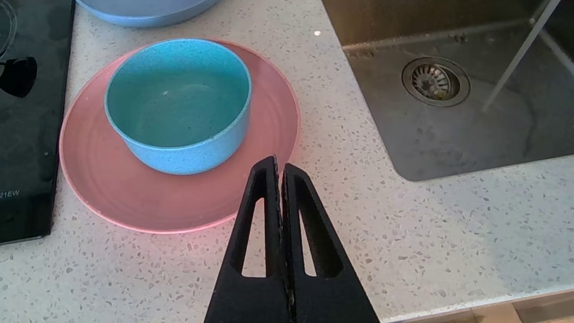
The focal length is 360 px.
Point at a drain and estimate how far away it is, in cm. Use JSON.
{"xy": [435, 79], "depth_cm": 55.9}
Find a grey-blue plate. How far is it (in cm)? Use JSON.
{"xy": [134, 5], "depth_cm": 34.5}
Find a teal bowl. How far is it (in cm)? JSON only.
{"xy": [178, 94], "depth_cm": 27.3}
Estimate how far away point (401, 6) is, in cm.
53.1
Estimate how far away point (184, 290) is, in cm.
22.3
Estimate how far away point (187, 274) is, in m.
0.228
